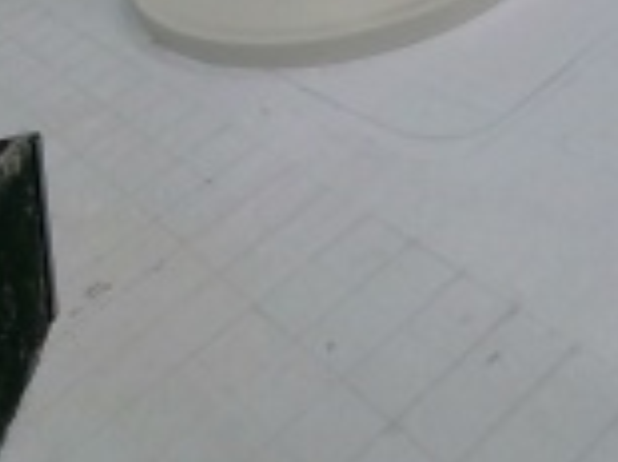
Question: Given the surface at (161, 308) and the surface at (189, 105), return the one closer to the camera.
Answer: surface at (161, 308)

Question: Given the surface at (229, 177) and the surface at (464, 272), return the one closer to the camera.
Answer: surface at (464, 272)

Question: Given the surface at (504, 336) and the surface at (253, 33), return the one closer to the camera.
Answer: surface at (504, 336)

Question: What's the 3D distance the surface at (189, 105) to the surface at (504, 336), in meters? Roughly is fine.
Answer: 0.16

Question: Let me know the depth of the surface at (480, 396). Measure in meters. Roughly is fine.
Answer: 0.23

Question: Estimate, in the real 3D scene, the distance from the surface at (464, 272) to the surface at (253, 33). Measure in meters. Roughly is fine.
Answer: 0.15

